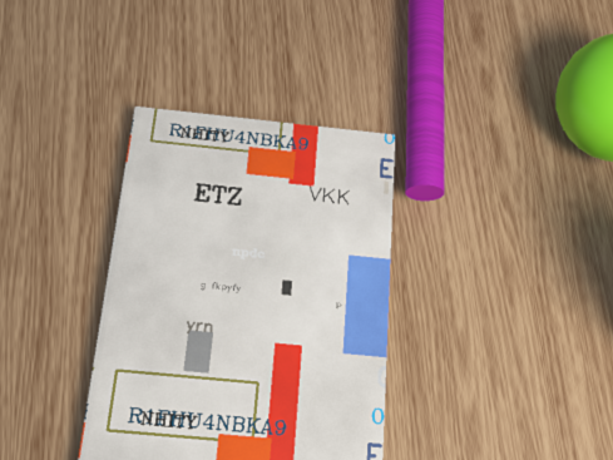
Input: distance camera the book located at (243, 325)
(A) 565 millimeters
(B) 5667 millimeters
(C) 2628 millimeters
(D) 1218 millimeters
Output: A
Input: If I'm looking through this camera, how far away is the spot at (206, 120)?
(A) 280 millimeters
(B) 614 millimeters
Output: B
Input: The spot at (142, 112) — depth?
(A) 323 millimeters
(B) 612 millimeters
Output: B
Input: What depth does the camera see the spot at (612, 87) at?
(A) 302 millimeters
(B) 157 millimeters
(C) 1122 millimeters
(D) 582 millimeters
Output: D
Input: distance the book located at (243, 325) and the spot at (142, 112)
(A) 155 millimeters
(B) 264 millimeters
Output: A
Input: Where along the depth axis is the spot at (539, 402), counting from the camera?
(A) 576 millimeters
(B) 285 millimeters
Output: A
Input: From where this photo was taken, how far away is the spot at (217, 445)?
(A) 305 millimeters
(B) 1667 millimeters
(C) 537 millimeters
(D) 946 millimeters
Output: C
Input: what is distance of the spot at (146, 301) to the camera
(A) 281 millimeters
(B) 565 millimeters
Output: B
